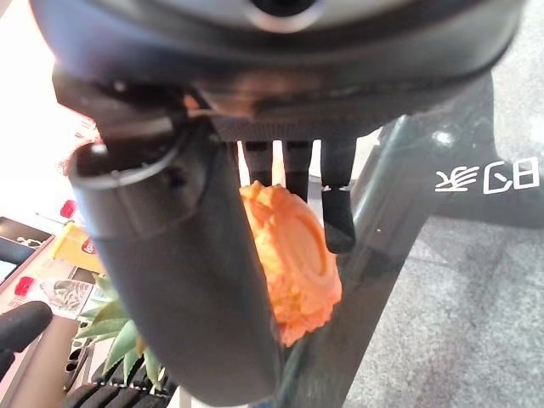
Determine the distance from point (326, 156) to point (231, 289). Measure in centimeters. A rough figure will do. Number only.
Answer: 8
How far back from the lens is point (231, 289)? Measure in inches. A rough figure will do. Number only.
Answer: 3
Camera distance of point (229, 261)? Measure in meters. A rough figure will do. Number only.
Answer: 0.07
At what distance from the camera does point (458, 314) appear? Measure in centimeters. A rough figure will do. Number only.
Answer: 39
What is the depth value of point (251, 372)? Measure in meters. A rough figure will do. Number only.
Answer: 0.09
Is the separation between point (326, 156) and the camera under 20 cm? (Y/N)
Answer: Y
